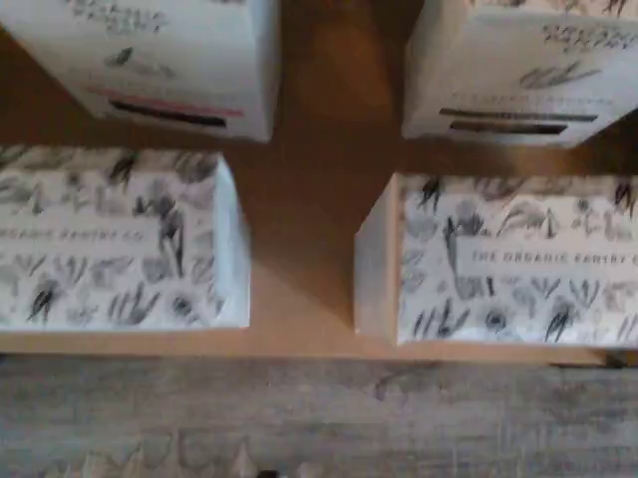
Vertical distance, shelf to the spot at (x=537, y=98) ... 0.086 m.
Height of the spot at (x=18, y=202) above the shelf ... 0.188 m.
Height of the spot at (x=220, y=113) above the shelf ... 0.053 m.
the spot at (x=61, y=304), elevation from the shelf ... 0.185 m.
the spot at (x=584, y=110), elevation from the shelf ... 0.073 m.
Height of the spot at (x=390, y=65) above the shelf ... 0.000 m.
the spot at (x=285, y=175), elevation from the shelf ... 0.000 m.
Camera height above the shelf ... 0.404 m.
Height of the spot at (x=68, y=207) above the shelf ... 0.188 m.
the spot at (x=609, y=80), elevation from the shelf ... 0.115 m.
